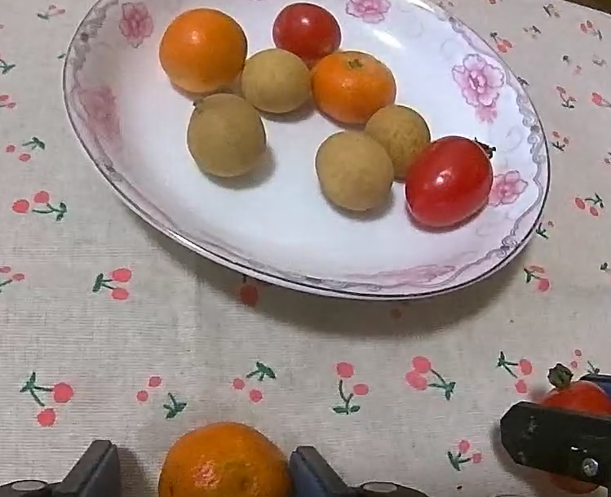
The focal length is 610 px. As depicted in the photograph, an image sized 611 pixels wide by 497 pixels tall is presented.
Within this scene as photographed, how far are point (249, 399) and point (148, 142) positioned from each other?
0.324 feet

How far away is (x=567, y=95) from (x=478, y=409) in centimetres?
20.7

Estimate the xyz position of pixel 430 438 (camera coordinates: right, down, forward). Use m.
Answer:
(0.042, 0.061, 0.191)

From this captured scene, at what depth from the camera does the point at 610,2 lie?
100.3 centimetres

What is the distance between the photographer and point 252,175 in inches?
8.78

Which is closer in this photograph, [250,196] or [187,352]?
[187,352]

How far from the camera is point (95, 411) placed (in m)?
0.167

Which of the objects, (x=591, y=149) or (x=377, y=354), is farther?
(x=591, y=149)

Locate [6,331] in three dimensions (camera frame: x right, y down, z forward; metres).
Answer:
(-0.092, 0.025, 0.172)

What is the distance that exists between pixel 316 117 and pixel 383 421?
0.412ft

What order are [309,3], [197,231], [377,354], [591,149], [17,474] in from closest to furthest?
[17,474]
[197,231]
[377,354]
[309,3]
[591,149]

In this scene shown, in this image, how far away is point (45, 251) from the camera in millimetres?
191

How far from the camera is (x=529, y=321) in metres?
0.226

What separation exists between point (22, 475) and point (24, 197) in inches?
3.91

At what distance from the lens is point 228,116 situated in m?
0.203

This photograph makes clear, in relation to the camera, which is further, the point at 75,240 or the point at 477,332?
the point at 477,332

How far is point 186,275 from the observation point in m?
0.200

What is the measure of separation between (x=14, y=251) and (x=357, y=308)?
119 mm

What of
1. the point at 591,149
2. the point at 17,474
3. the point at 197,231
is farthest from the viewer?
the point at 591,149

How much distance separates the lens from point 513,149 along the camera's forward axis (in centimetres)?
23.9

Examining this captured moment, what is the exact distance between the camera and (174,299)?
7.62 inches

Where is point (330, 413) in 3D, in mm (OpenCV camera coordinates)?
(9, 51, 187)

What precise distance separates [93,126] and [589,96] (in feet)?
0.916
